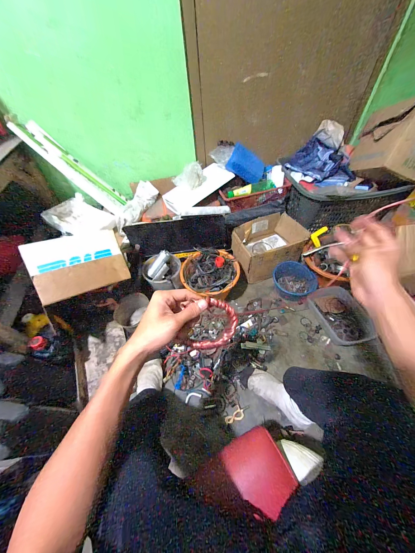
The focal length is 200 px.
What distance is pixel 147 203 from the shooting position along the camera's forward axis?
1018 mm

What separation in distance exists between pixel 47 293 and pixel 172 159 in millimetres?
808

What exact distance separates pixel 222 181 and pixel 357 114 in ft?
2.57

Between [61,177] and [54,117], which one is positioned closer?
[54,117]

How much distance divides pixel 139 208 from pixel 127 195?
21.8 cm

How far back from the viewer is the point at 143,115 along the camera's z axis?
0.85m

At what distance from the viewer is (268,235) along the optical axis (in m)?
1.07

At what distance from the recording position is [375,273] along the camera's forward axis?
12.11 inches

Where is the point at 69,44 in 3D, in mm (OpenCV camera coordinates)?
(-429, -723, 628)

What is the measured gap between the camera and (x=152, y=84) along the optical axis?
780 millimetres

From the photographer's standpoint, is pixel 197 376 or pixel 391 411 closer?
pixel 391 411

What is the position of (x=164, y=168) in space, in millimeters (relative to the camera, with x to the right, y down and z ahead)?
(-220, -552, 1027)

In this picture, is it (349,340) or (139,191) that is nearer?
(349,340)

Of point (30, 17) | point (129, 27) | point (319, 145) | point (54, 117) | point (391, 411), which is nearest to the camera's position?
point (391, 411)

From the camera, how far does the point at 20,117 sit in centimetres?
72.9

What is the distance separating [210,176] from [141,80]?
1.385 ft

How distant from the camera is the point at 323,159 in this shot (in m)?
1.03

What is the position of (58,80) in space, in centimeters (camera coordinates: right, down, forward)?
(-49.8, -65.7, 67.6)

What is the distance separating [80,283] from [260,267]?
738 millimetres

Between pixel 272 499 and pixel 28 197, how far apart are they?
1.16 metres

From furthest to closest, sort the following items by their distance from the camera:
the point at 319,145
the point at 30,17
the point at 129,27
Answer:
the point at 319,145, the point at 129,27, the point at 30,17

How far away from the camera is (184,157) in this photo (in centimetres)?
99.8

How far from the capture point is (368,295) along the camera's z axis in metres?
0.32
